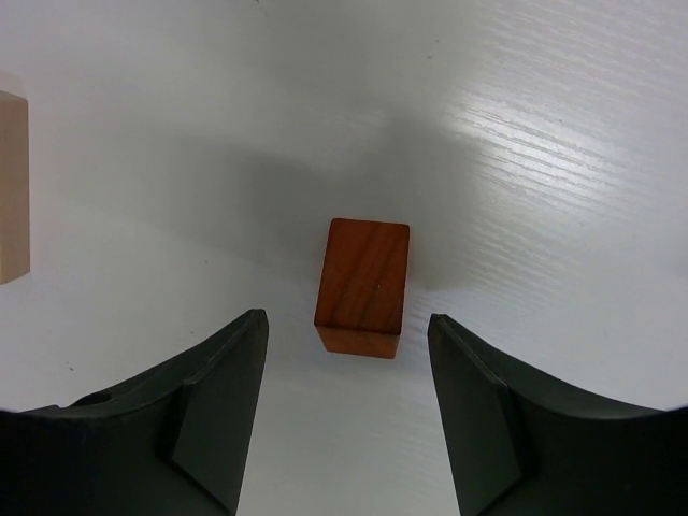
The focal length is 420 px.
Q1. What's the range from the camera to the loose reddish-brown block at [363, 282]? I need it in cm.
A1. 15 cm

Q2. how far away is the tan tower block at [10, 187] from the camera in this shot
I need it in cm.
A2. 16 cm

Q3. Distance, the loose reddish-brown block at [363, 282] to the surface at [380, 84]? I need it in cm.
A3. 7 cm

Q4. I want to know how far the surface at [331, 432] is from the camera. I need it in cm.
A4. 20 cm

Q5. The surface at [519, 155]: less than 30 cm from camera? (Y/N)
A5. Y

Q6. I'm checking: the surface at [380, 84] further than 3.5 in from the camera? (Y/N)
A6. Y

